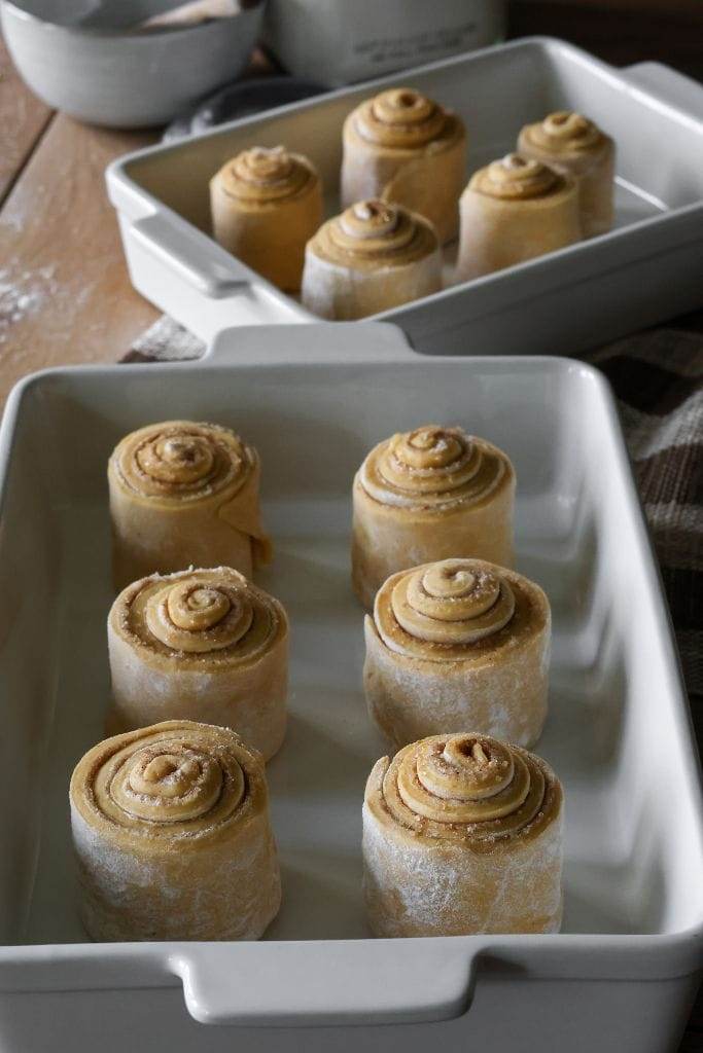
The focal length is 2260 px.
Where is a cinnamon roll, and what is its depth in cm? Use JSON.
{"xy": [173, 836], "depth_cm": 71.5}
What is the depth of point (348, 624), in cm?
91.2
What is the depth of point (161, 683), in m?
0.802
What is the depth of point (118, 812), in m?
0.725
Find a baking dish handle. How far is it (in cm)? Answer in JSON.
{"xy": [327, 982], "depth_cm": 63.9}
